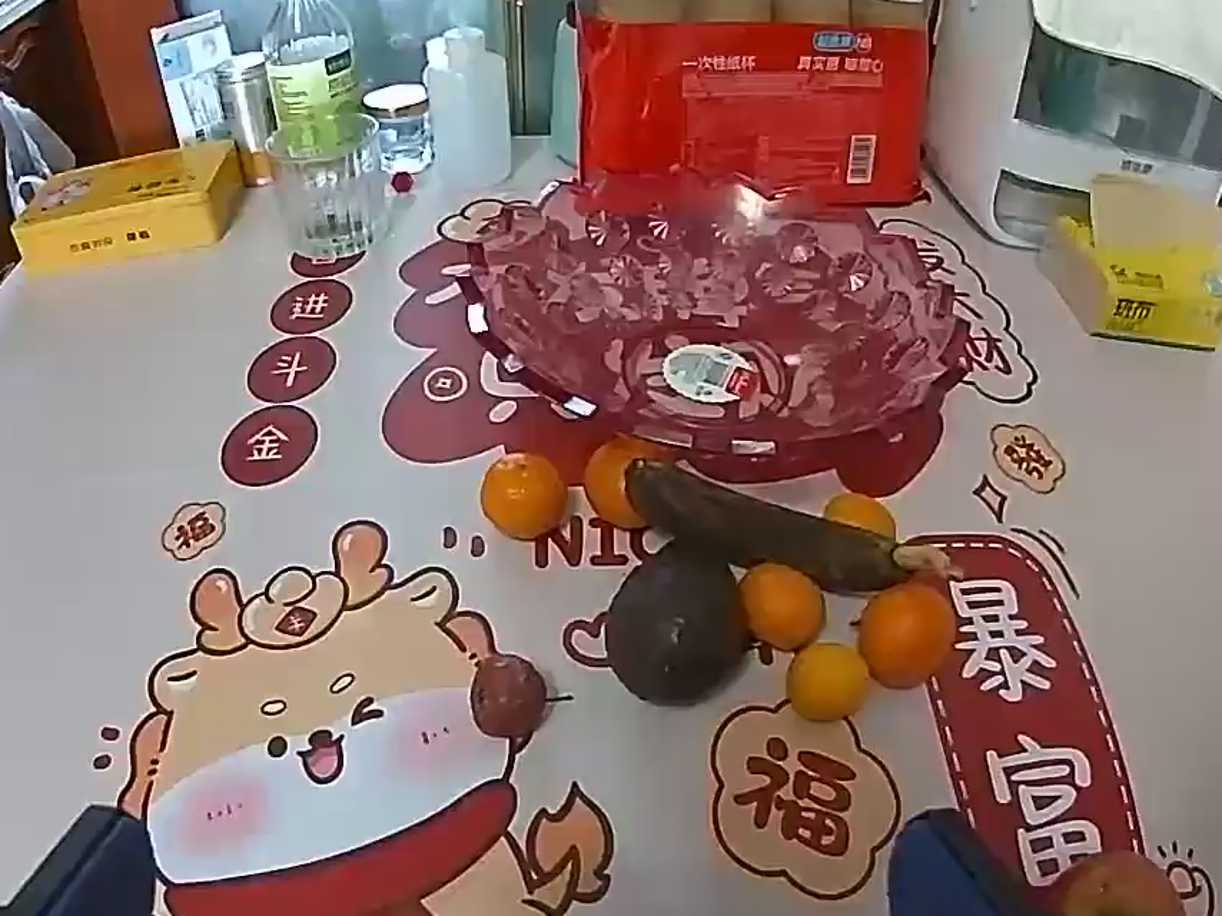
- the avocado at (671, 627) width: 6.3 centimetres
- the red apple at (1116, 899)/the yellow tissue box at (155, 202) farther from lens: the yellow tissue box
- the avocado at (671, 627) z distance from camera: 33.2 centimetres
